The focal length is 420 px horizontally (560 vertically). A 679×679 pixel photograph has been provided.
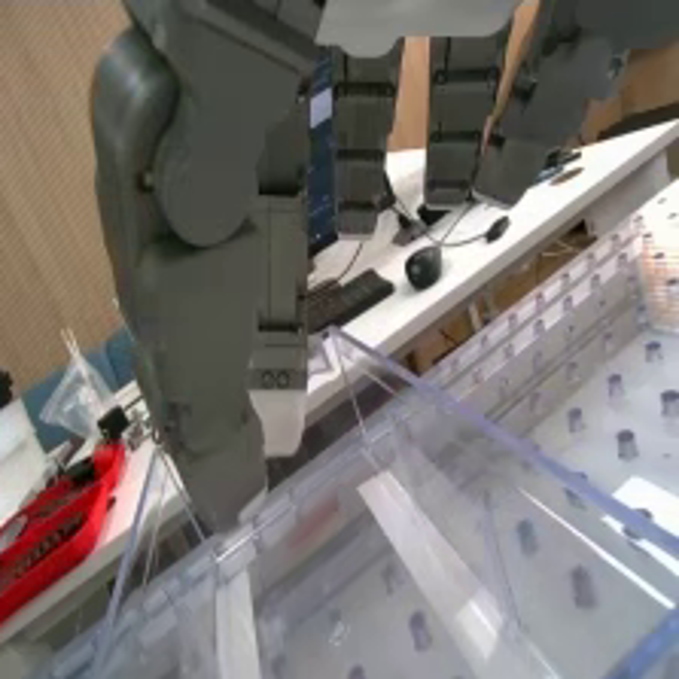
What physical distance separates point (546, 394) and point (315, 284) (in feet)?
2.872

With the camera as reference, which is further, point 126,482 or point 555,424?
point 126,482

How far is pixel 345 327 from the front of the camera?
0.710 m

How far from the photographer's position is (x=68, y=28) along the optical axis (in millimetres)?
2147

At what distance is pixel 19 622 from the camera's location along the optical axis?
0.477m

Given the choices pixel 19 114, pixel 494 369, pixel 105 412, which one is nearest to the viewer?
pixel 494 369

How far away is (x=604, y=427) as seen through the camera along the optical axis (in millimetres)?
175

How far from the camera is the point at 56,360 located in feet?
7.587

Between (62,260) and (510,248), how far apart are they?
2411 mm

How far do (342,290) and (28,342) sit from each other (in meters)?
2.212

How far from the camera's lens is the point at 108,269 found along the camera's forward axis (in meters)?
2.335

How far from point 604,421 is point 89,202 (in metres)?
2.624

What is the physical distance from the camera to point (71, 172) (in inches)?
87.45

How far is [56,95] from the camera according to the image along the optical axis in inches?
85.11

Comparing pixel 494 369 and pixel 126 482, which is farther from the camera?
pixel 126 482

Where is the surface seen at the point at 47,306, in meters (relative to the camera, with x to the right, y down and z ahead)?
(-1.591, -0.137, 2.263)

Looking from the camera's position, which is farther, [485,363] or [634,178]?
[634,178]

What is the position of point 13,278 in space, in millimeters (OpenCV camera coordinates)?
(-1722, -243, 2199)

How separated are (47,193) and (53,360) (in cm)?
68.2

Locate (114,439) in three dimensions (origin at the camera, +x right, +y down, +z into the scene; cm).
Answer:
(-43.6, 14.7, 80.5)

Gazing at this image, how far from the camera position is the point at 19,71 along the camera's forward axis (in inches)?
82.85

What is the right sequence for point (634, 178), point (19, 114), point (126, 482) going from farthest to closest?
point (19, 114) → point (634, 178) → point (126, 482)

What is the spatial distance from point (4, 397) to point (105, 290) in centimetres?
152.0
